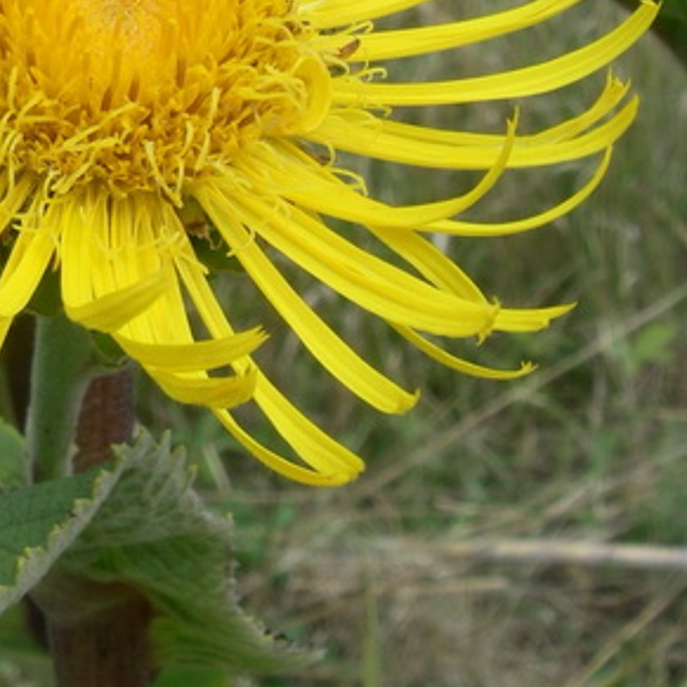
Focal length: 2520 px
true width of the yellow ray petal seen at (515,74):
0.2 cm.
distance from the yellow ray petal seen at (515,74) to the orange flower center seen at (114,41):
3.0 cm.
